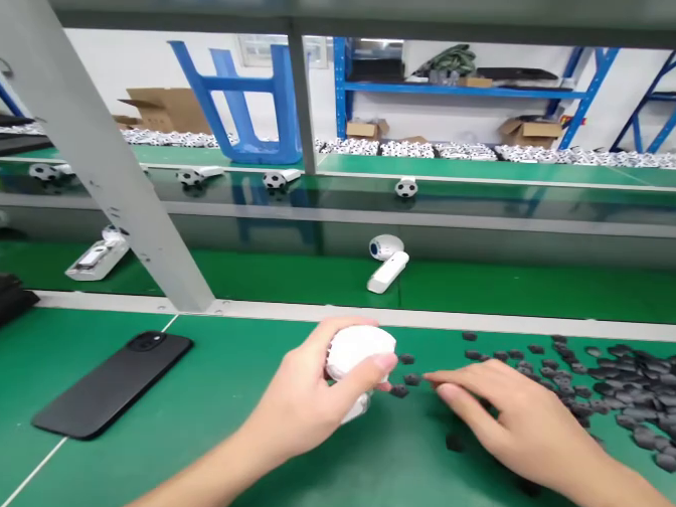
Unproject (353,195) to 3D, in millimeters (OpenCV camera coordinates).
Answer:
(53, -239, 996)

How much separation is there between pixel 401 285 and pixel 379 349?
30.3 centimetres

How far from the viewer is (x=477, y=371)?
26.9cm

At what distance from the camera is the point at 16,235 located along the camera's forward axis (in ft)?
2.62

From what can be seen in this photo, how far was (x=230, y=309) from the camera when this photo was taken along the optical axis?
1.541ft

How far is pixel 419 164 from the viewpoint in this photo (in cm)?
219.2

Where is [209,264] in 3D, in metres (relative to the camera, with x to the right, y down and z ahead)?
(-0.344, 0.041, 0.895)

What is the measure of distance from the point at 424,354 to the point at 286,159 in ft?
3.46

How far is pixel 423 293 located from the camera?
49.9 centimetres

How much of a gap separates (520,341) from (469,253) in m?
0.28

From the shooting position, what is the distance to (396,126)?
2812 millimetres

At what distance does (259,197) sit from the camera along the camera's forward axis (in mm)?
1613

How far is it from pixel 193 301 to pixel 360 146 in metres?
2.17

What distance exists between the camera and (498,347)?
0.38 m

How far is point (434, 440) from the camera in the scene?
281mm

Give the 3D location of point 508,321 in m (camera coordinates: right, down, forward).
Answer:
(0.247, 0.130, 0.420)

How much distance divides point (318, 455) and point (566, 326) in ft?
1.28

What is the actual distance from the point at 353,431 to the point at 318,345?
0.541 ft
